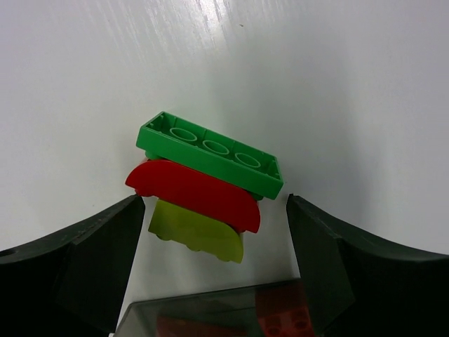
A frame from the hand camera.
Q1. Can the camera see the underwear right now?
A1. Nope.

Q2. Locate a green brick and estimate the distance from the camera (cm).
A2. (210, 151), 11.9 centimetres

